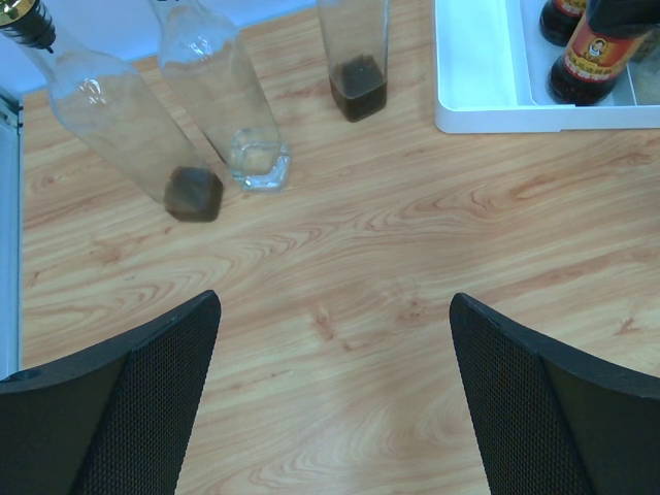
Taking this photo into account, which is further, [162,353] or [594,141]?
[594,141]

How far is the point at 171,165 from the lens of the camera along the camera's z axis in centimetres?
36.3

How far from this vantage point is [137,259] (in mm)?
447

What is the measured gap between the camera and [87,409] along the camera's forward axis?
72mm

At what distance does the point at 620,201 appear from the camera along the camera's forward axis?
407 millimetres

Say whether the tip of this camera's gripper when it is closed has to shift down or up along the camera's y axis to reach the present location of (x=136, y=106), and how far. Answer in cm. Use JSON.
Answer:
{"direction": "up", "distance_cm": 12.9}

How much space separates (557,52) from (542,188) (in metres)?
0.181

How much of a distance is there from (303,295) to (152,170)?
18.4 centimetres

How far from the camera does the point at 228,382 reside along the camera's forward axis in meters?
0.393

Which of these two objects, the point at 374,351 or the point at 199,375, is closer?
the point at 199,375

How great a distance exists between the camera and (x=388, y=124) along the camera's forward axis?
468mm

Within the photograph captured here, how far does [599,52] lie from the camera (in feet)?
1.197

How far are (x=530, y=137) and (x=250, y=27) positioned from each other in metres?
0.391

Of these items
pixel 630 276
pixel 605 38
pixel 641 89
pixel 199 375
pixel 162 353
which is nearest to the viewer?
pixel 162 353

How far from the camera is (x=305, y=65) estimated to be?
0.510 meters

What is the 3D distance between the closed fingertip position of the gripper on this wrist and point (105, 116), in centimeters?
24.4

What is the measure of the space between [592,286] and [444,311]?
14.3 cm

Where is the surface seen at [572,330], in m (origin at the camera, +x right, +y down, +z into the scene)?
(0.220, 0.075, 0.372)

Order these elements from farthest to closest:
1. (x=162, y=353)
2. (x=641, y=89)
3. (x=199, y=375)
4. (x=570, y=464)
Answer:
(x=641, y=89) > (x=199, y=375) > (x=162, y=353) > (x=570, y=464)

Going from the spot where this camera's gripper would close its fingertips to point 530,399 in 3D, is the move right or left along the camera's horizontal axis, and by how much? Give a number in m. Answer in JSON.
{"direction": "right", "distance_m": 0.045}

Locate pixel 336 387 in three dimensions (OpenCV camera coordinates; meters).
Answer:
(0.000, 0.129, 0.380)

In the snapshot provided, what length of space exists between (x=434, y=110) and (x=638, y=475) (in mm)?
456

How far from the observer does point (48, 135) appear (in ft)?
1.709

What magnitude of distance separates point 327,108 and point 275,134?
0.111 m

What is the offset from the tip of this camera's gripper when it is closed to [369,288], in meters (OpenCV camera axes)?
(0.034, 0.018, 0.259)

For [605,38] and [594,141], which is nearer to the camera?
[605,38]

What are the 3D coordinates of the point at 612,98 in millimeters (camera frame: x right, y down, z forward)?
(303, -168, 438)
